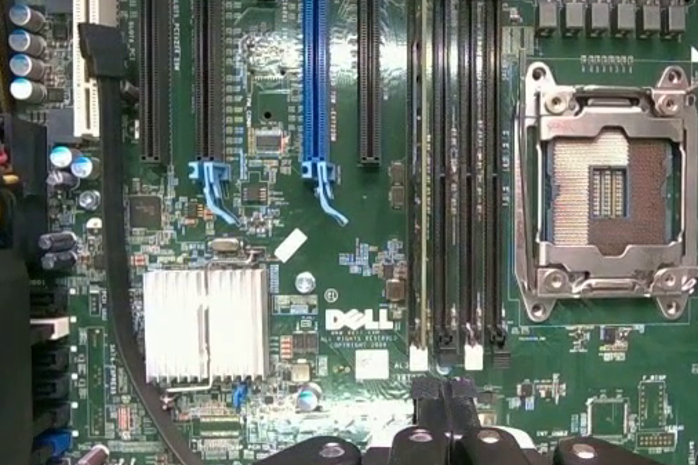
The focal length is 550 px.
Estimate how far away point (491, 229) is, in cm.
21.4
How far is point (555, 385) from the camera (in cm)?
22.0
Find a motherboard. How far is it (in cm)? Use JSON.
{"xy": [421, 151], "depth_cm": 20.9}
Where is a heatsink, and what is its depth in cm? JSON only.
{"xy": [207, 316], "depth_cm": 20.4}
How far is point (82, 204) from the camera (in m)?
0.206
